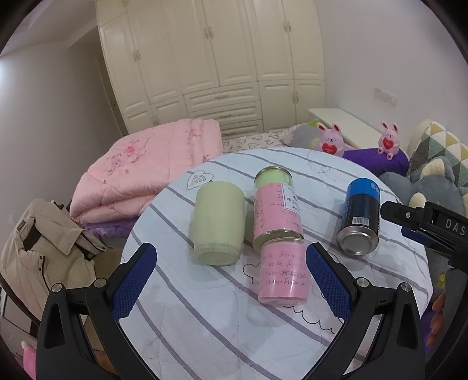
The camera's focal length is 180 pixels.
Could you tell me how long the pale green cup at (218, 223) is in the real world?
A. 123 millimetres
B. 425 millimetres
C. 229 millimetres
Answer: A
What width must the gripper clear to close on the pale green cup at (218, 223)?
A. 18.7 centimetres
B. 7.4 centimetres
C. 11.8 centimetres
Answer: B
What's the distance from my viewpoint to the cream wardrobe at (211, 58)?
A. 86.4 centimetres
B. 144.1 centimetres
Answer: B
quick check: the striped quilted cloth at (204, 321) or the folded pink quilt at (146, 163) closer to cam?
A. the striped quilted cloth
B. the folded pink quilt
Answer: A
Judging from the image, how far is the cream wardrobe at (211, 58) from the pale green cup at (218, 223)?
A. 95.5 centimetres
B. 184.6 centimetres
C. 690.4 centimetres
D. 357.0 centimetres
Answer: B
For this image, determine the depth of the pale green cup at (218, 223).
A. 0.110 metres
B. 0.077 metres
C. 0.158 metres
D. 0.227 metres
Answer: D
